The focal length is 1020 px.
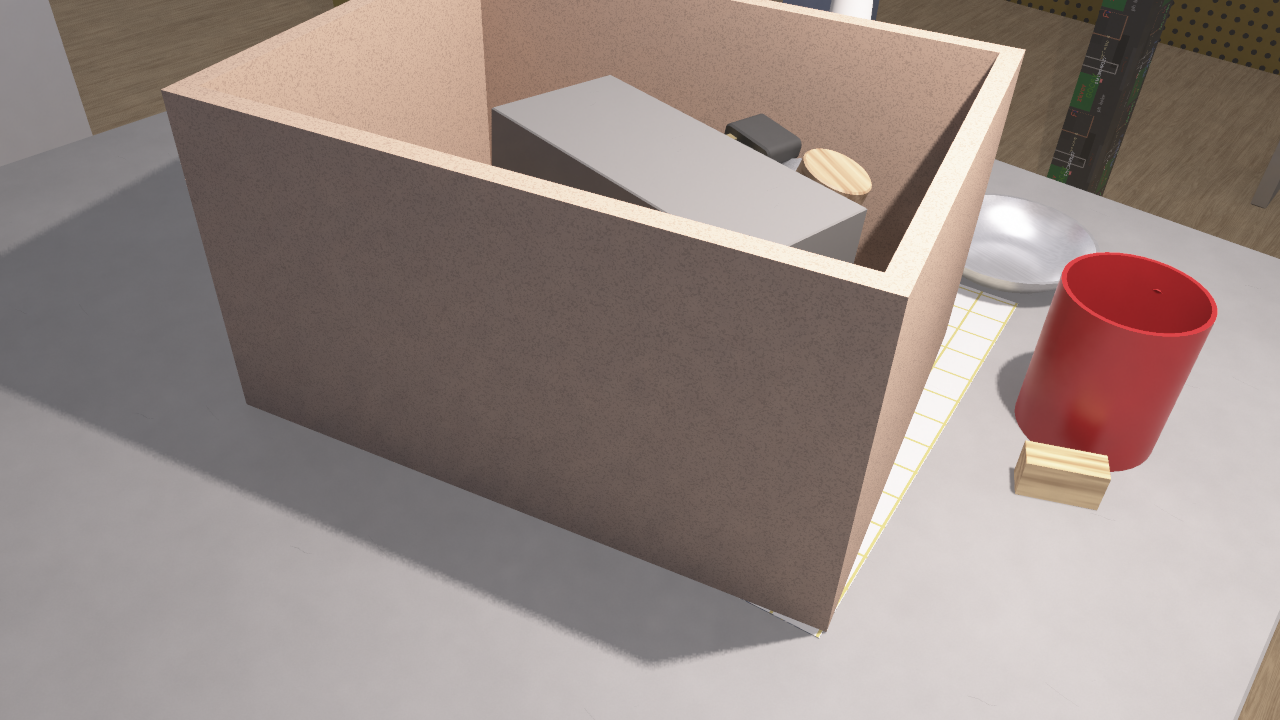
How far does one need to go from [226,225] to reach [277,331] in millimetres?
71

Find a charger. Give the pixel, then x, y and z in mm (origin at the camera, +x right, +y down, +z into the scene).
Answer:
[765,137], at (80, -143, 650)

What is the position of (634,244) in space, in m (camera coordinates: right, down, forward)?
(-0.002, -0.052, 0.455)

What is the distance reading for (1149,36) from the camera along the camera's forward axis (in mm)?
1933

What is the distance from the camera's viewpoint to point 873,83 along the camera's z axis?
66.4cm

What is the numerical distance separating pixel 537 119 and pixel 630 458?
202 mm

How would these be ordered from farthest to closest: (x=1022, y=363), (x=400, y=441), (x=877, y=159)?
(x=1022, y=363) → (x=877, y=159) → (x=400, y=441)

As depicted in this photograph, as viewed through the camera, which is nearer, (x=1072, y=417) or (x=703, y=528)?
(x=703, y=528)

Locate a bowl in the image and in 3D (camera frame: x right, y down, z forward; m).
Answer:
(1023,245), at (0.324, -0.097, 0.856)

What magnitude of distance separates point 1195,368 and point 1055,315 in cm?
18.6

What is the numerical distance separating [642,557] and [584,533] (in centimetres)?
3.7

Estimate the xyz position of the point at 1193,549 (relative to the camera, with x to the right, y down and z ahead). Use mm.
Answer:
(329, 113, 604)

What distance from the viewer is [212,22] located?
3.118 metres

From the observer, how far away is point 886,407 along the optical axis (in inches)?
18.50

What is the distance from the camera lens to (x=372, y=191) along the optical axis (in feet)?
1.670

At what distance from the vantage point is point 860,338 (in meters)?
0.431

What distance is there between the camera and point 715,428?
49.7 cm

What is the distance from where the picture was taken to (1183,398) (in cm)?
71.4

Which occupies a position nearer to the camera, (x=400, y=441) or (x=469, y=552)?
(x=469, y=552)
